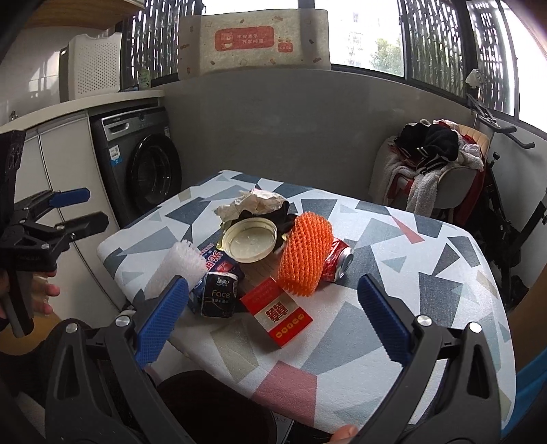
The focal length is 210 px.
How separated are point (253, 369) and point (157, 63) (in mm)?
1738

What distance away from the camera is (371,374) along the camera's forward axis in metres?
0.193

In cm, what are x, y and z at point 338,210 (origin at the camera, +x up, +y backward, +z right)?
(2.4, -56.1, 17.8)

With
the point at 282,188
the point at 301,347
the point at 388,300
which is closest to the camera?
the point at 388,300

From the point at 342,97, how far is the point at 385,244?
1.002m

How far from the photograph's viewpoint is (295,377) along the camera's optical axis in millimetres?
205

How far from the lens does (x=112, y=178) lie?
2.265 feet

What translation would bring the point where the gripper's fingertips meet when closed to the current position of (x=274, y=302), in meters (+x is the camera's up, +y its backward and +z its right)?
(-0.075, -0.136, 0.000)

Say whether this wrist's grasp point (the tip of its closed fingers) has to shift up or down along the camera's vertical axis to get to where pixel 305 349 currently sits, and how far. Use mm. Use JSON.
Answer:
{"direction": "down", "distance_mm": 138}

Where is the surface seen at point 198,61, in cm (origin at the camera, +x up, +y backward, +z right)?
(100.8, -100.3, -47.8)

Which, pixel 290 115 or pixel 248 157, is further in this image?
pixel 248 157

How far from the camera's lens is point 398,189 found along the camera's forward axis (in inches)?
38.94

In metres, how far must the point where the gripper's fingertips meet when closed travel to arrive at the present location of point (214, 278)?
0.169

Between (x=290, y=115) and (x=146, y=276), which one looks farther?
(x=290, y=115)

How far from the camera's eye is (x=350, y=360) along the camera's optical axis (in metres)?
0.217

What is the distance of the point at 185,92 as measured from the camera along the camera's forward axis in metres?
1.040

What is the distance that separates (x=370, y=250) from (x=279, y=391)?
1.071 feet

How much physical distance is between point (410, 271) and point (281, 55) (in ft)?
4.371

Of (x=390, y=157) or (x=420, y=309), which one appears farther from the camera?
(x=390, y=157)

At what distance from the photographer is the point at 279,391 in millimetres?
190

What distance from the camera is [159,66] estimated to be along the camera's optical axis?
40.80 inches

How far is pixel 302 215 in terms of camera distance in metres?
0.329

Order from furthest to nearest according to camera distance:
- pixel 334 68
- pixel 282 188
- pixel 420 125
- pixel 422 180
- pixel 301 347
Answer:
pixel 334 68
pixel 420 125
pixel 422 180
pixel 282 188
pixel 301 347

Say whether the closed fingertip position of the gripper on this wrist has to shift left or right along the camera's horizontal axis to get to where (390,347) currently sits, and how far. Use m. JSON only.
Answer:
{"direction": "right", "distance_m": 0.049}

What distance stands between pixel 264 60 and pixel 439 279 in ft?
4.522

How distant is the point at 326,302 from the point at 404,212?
1.352 feet

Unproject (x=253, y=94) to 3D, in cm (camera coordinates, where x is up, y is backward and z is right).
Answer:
(72.7, -106.8, -11.5)
